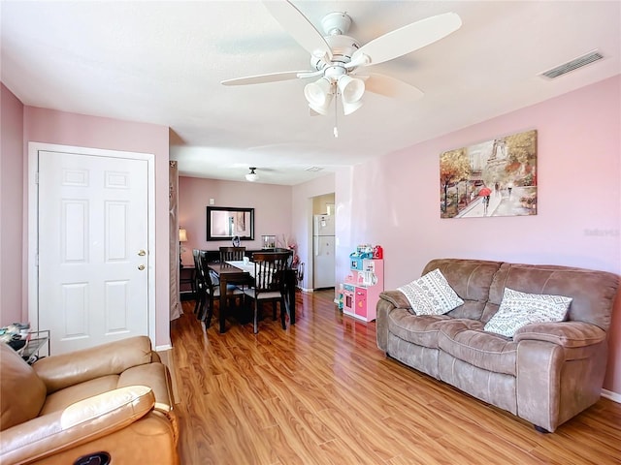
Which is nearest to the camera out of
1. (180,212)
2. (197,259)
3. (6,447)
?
(6,447)

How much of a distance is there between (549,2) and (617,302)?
2148 millimetres

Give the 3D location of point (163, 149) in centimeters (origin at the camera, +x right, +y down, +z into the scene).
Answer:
(-157, -89, 323)

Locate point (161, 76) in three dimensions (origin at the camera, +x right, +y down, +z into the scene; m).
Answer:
(-1.08, -1.13, 2.19)

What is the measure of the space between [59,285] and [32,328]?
1.37ft

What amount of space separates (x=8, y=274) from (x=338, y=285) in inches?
169

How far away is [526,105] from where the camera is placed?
272cm

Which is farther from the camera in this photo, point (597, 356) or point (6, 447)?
point (597, 356)

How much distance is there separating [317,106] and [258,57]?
0.55 meters

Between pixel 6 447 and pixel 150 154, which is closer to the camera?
pixel 6 447

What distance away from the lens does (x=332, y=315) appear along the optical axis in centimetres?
470

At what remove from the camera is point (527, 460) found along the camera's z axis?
1.67m

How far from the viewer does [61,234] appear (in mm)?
2844

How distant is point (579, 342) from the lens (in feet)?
6.10

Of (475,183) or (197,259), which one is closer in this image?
(475,183)

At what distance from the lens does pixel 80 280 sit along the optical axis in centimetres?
292

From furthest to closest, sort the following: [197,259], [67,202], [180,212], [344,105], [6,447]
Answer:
[180,212] > [197,259] > [67,202] > [344,105] > [6,447]

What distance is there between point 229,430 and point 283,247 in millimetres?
5294

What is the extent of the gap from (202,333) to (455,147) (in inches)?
148

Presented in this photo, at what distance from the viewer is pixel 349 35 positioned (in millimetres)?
1736

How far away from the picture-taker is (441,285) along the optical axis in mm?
3031

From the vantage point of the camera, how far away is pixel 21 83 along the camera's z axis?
2.31 meters

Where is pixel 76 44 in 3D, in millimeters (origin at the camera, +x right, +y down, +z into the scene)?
(-1415, -1140, 1826)
